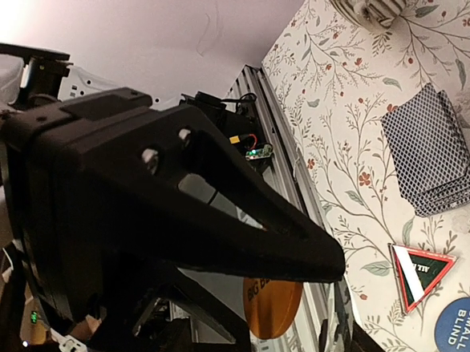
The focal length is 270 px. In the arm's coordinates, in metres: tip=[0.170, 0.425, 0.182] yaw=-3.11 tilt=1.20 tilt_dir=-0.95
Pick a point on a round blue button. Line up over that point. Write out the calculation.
Round blue button: at (463, 325)
Going straight down, the gripper lands at: (433, 301)
Gap right in the picture ≈ 0.026 m
Gap up in the picture ≈ -0.023 m
Picture right, in the arm's axes = (cos(yaw), sin(yaw)) = (cos(-3.11), sin(-3.11)) = (-1.000, -0.032)
Picture up, in the arm's axes = (-sin(yaw), cos(yaw)) = (0.032, -1.000)
Move = gap right × picture right + gap up × picture up = 0.026 × (-1.000, -0.032) + (-0.023) × (0.032, -1.000) = (-0.027, 0.022) m
New position = tip + move = (0.170, 0.425) + (-0.027, 0.022) = (0.143, 0.447) m
Length of the move = √((-0.027)² + 0.022²) = 0.035 m
Lined up before moving (within 0.02 m)? 0.035 ≥ 0.02, so no
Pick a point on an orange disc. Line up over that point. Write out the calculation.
Orange disc: at (270, 301)
Going straight down, the gripper lands at: (433, 301)
Gap right in the picture ≈ 0.005 m (measured in the arm's xy plane; from this camera angle, the point appears left of the landing spot)
Gap up in the picture ≈ 0.011 m
Picture right, in the arm's axes = (cos(yaw), sin(yaw)) = (cos(-3.11), sin(-3.11)) = (-1.000, -0.032)
Picture up, in the arm's axes = (-sin(yaw), cos(yaw)) = (0.032, -1.000)
Move = gap right × picture right + gap up × picture up = 0.005 × (-1.000, -0.032) + 0.011 × (0.032, -1.000) = (-0.005, -0.011) m
New position = tip + move = (0.170, 0.425) + (-0.005, -0.011) = (0.165, 0.414) m
Length of the move = √((-0.005)² + (-0.011)²) = 0.012 m
Lined up before moving (within 0.02 m)? 0.012 < 0.02, so yes
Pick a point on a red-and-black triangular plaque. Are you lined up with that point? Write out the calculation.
Red-and-black triangular plaque: at (420, 269)
Going straight down, the gripper lands at: (433, 301)
Gap right in the picture ≈ -0.007 m
Gap up in the picture ≈ 0.029 m
Picture right, in the arm's axes = (cos(yaw), sin(yaw)) = (cos(-3.11), sin(-3.11)) = (-1.000, -0.032)
Picture up, in the arm's axes = (-sin(yaw), cos(yaw)) = (0.032, -1.000)
Move = gap right × picture right + gap up × picture up = -0.007 × (-1.000, -0.032) + 0.029 × (0.032, -1.000) = (0.008, -0.029) m
New position = tip + move = (0.170, 0.425) + (0.008, -0.029) = (0.178, 0.396) m
Length of the move = √(0.008² + (-0.029)²) = 0.030 m
Lined up (within 0.02 m)? 0.030 ≥ 0.02, so no
